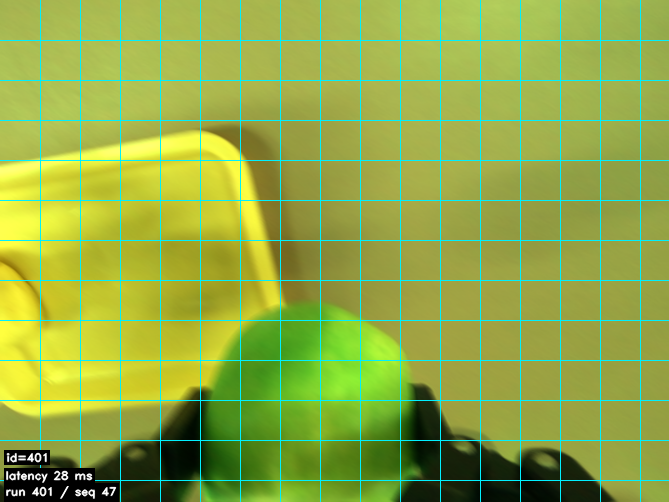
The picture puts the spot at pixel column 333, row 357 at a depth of 13 cm.
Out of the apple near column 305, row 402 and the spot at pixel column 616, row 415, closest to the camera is the apple near column 305, row 402.
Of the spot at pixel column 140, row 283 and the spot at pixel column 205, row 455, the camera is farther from the spot at pixel column 140, row 283.
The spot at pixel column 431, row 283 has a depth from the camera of 39 cm.
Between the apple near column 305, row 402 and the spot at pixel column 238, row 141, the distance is 27 cm.
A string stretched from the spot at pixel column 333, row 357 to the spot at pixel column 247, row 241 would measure 26 cm.
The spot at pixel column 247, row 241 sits 37 cm from the camera.
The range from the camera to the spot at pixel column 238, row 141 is 34 cm.
